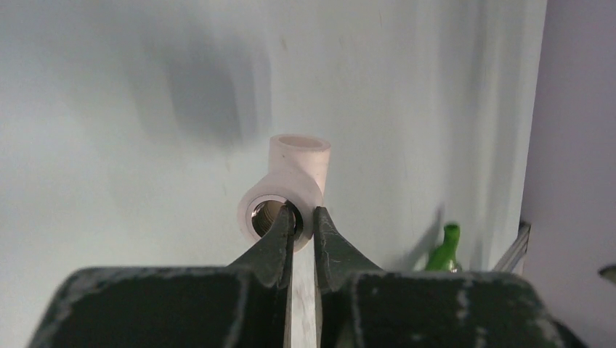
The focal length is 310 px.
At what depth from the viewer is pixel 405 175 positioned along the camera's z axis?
329mm

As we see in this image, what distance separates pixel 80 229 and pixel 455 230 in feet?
1.27

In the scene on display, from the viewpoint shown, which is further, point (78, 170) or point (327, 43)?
point (327, 43)

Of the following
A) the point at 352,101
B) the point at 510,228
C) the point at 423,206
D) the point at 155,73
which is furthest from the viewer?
the point at 510,228

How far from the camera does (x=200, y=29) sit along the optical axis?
165mm

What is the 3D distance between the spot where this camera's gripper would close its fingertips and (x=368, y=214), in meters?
0.16

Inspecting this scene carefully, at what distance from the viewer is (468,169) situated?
440mm

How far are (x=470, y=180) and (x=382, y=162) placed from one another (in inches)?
8.99

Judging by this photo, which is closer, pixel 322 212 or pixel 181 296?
pixel 181 296

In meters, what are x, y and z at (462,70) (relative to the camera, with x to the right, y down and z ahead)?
(0.182, -0.125, 0.372)

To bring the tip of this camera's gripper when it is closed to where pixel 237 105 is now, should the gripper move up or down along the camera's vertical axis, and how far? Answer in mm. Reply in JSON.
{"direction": "up", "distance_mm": 59}

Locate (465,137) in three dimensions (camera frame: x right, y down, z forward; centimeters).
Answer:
(20.5, -5.0, 41.2)

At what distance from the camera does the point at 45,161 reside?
133 mm

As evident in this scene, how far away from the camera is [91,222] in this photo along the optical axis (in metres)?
0.15

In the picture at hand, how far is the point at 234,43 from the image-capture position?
17.9 cm

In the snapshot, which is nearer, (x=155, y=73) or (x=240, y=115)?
(x=155, y=73)

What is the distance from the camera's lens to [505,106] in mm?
493

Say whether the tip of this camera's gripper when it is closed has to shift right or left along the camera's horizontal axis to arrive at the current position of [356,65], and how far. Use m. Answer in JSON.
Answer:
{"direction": "right", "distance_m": 0.039}

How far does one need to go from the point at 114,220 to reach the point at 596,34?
2.557 ft

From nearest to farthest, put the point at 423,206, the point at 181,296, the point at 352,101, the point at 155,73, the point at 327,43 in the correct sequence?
the point at 181,296 → the point at 155,73 → the point at 327,43 → the point at 352,101 → the point at 423,206

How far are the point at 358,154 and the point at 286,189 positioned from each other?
143 mm

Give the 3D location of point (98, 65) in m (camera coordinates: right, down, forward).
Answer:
(-0.095, -0.049, 0.139)

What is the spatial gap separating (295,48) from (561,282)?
897mm

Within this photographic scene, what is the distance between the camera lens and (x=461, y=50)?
14.19 inches

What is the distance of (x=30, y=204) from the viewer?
13.2cm

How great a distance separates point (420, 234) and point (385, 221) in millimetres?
86

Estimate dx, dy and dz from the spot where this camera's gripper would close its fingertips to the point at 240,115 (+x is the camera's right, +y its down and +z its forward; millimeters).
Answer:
(-40, -54, 40)
